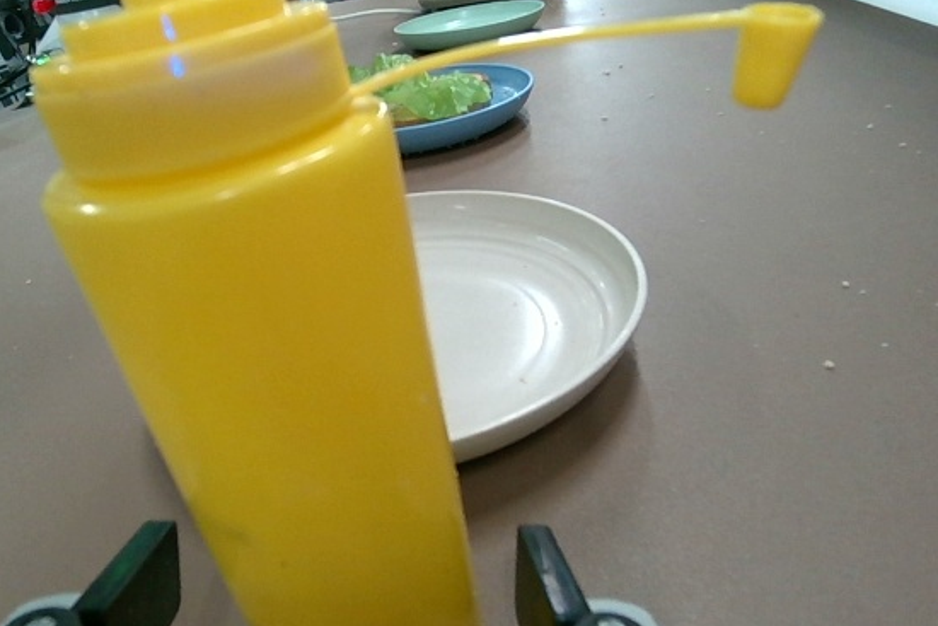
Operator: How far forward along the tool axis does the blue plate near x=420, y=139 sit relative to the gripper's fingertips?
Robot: 32.8 centimetres.
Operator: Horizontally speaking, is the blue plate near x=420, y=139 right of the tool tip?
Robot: Yes.
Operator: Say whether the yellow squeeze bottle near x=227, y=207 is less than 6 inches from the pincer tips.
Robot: Yes.
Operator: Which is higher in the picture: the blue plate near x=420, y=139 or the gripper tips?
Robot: The blue plate near x=420, y=139.
